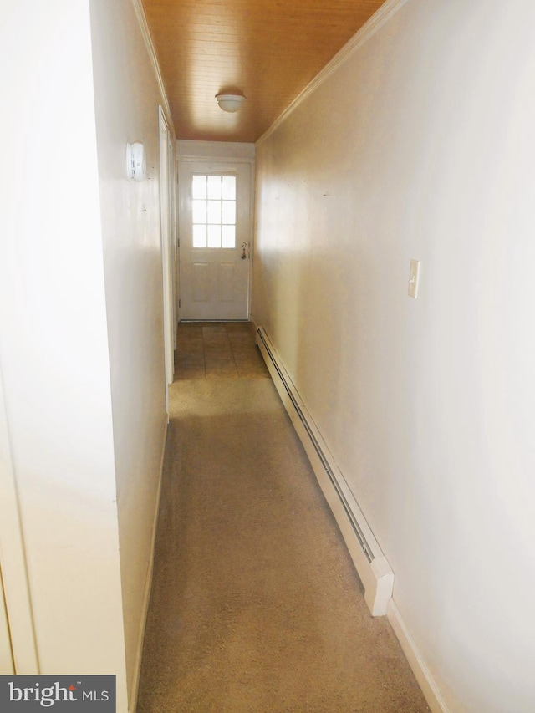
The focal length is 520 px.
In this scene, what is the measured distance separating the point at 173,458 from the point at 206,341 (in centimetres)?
270

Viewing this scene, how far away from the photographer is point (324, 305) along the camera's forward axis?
2.79 metres

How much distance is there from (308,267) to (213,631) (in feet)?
6.84

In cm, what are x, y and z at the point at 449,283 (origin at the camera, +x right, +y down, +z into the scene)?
(50, -20, 141)

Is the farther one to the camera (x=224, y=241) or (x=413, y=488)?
(x=224, y=241)

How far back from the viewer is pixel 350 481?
92.4 inches

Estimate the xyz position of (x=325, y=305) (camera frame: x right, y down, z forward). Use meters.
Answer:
(0.31, -0.27, 2.77)

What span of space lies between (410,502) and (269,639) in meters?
0.67

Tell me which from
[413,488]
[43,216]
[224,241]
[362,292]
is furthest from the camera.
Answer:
[224,241]

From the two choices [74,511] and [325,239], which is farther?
[325,239]

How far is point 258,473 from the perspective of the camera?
9.39 ft

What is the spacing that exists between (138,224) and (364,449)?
125cm

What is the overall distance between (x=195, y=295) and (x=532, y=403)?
5.65 meters

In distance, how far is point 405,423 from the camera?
5.64ft

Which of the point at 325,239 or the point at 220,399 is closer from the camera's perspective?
the point at 325,239

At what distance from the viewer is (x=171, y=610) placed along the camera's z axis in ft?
6.11

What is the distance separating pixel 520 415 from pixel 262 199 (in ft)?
15.0

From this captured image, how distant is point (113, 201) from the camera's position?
1.24 metres

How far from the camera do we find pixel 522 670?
1.12 m

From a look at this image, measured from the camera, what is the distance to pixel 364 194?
2.13 m

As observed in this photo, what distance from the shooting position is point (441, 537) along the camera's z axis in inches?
58.2

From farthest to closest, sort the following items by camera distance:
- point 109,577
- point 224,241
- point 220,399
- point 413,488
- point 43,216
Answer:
point 224,241
point 220,399
point 413,488
point 109,577
point 43,216

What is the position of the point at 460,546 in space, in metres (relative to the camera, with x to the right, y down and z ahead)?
(0.51, 0.51, 1.38)
